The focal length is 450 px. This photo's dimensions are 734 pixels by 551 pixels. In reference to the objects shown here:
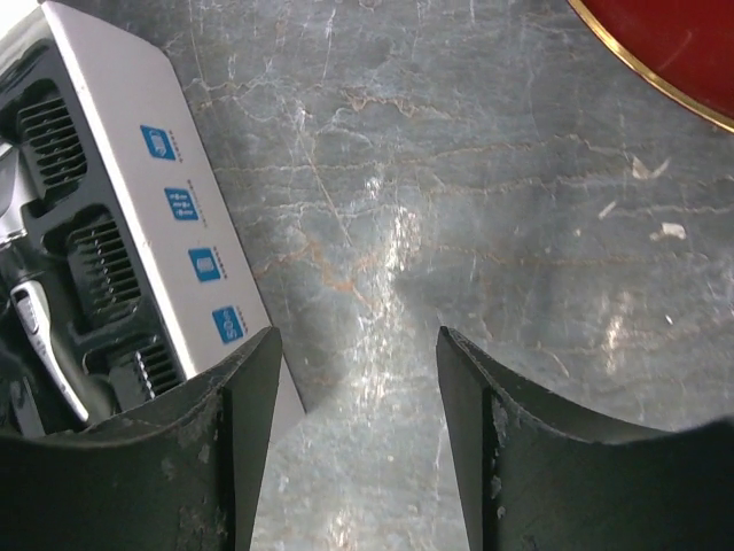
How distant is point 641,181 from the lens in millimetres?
165

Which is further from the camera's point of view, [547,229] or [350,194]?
[350,194]

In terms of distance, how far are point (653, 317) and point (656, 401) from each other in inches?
1.31

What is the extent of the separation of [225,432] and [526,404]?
0.06 metres

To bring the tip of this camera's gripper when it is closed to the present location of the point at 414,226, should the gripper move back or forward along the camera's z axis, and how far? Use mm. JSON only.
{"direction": "forward", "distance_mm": 49}

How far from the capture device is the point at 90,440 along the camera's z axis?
0.203 feet

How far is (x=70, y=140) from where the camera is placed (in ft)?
0.65

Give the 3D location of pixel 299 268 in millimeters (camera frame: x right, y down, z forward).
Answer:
(-32, -4, 222)

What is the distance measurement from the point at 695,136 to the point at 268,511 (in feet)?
0.87

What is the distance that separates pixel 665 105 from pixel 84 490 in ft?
0.64

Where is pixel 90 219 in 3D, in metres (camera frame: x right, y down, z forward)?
(-0.122, -0.025, 0.198)

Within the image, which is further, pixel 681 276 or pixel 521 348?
pixel 521 348

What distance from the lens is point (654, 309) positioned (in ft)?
0.55

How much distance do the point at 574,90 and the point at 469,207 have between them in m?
0.06

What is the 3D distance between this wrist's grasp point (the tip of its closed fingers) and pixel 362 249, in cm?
6.8

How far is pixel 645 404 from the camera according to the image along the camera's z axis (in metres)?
0.17

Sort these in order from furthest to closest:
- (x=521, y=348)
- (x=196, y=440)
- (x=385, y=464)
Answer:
(x=385, y=464) → (x=521, y=348) → (x=196, y=440)

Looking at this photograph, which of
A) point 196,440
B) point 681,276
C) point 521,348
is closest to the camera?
point 196,440

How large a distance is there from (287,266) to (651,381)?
165mm

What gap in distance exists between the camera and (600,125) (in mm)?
167

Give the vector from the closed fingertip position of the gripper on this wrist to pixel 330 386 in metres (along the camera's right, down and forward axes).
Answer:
(-0.015, 0.034, 0.076)

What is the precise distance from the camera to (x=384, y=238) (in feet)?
0.67

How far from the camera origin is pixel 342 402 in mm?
223

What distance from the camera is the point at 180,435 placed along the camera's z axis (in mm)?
69

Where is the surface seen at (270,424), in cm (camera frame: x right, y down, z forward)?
(-2.8, 4.3, 13.0)

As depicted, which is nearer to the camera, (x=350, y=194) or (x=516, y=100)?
(x=516, y=100)

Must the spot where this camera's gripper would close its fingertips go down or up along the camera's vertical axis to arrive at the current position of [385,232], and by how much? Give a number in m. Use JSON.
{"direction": "up", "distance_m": 0.041}
